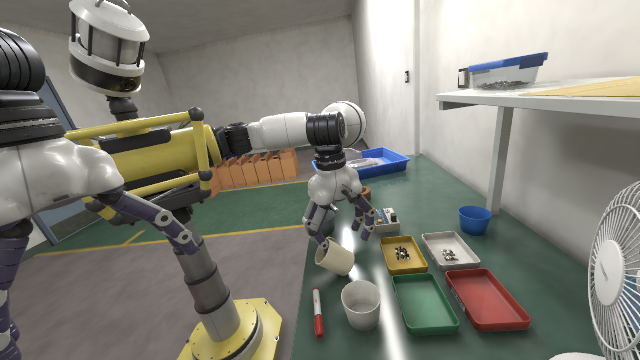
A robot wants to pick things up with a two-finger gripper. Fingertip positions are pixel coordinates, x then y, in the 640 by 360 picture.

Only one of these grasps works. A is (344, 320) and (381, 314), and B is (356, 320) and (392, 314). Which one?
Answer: A

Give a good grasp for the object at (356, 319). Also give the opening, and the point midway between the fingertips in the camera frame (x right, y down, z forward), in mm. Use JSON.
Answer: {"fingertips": [[346, 322], [382, 315]], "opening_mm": 82, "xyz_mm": [99, 312, 504]}

